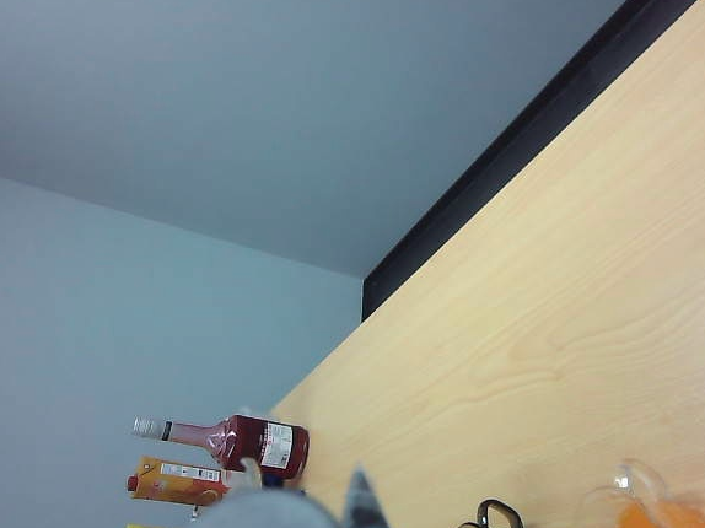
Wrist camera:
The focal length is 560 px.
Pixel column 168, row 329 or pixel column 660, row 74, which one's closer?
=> Pixel column 660, row 74, by the look of it.
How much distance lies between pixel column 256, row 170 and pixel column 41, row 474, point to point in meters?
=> ~1.21 m
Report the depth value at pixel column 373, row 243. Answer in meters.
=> About 2.48 m.
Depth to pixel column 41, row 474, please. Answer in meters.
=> Around 1.70 m.
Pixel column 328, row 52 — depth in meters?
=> 1.69 m, roughly.
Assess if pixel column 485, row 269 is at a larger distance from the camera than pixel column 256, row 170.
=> Nope
